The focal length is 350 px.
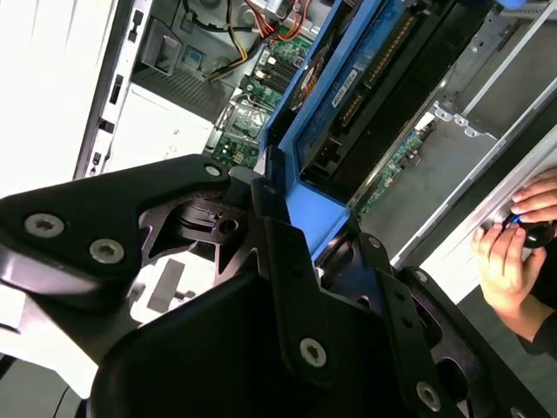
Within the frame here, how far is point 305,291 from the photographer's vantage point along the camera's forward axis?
3.10 inches

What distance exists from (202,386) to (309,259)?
0.042 meters

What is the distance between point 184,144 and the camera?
0.325 meters

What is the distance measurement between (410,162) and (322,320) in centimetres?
44.5

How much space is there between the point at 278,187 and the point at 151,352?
0.255ft

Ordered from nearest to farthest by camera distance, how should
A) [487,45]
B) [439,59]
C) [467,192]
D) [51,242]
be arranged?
1. [51,242]
2. [439,59]
3. [467,192]
4. [487,45]

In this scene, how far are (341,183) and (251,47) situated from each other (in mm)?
334

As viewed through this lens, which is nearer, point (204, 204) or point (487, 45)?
point (204, 204)

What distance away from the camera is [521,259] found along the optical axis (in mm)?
517

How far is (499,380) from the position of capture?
0.290 ft

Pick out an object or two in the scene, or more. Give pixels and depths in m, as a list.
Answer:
- disk (362,87): 0.124 m

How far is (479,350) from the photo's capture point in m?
0.096

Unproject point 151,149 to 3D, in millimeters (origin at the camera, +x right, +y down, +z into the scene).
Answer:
(-120, -55, 328)

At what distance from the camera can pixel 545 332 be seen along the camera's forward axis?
1.834 ft

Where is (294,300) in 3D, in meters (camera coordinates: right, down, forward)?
(0.004, 0.020, 0.075)

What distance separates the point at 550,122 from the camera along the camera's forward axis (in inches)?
11.50

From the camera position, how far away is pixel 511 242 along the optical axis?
509 mm

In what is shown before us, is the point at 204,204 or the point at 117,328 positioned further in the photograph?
the point at 204,204
